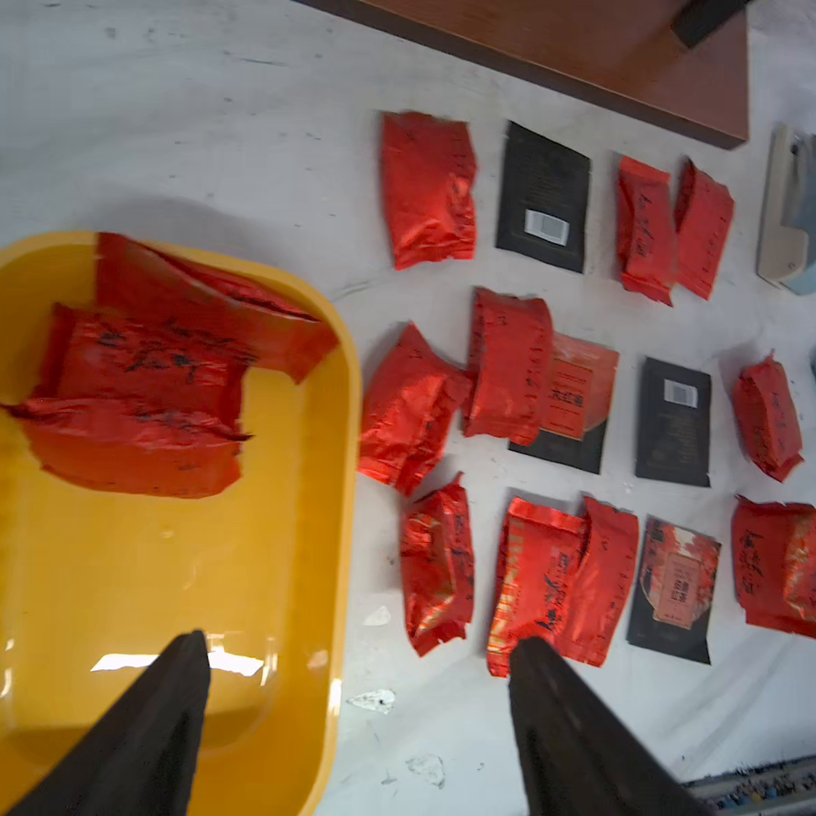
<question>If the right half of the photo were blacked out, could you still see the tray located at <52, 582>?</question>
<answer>Yes</answer>
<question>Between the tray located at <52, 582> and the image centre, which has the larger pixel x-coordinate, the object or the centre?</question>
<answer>The centre</answer>
